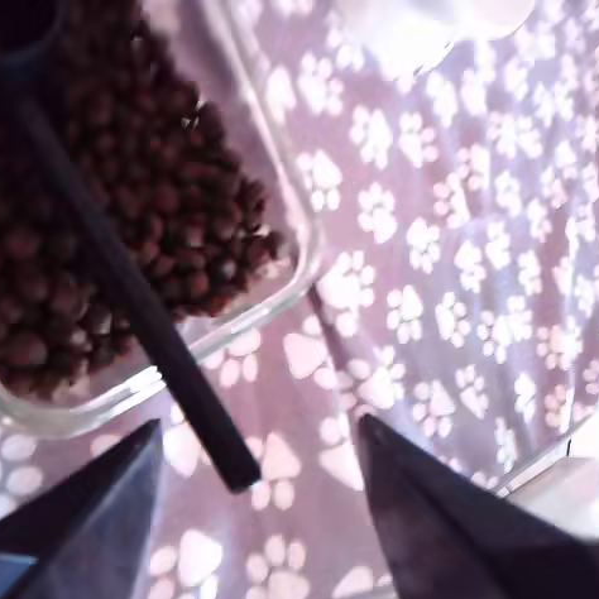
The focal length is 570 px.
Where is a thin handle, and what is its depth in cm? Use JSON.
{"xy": [219, 435], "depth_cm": 13.2}
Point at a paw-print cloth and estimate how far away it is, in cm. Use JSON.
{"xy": [468, 312], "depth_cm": 34.8}
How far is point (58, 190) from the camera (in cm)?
14.2
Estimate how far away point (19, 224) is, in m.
0.148
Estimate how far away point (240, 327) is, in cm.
16.5
